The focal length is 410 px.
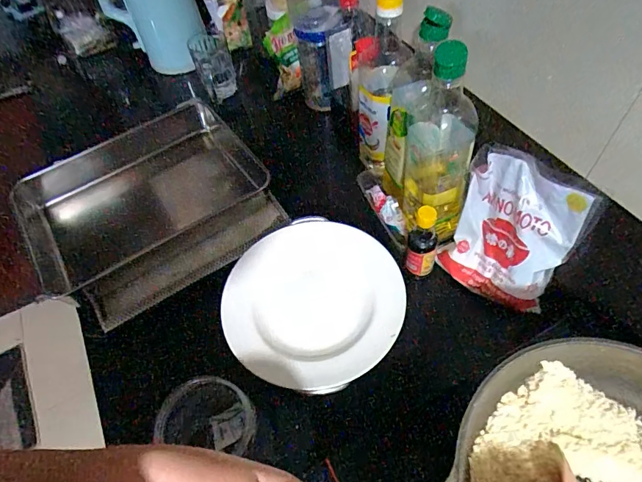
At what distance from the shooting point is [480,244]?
1.859 feet

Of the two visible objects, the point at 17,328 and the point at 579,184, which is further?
the point at 17,328

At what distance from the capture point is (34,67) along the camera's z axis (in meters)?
1.383

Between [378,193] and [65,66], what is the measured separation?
122.6 cm

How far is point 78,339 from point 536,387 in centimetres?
170.1

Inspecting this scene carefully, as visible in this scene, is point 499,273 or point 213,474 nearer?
point 213,474

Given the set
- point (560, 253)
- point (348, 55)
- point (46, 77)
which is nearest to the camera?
point (560, 253)

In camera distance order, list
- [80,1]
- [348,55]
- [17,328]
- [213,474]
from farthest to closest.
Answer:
[17,328] > [80,1] > [348,55] > [213,474]

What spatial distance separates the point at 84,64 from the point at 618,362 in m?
1.441

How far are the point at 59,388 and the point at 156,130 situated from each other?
1338mm

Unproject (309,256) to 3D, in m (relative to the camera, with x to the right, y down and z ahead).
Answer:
(-0.015, 0.021, 0.539)

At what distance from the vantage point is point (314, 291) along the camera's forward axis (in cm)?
51.8

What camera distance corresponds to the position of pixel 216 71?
3.028 feet

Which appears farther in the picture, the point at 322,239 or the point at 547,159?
the point at 322,239

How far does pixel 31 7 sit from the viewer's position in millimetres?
1269

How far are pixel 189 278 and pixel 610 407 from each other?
20.77 inches

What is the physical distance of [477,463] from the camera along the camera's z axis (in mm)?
355

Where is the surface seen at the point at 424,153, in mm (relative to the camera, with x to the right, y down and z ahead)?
(141, -119, 560)

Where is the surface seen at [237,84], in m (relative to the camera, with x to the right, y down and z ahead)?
(-0.185, -0.346, 0.918)

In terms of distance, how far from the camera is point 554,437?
0.362m

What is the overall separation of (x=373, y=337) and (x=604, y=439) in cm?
22.2

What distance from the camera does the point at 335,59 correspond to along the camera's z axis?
0.742 meters

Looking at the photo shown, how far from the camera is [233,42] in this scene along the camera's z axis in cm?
103.3
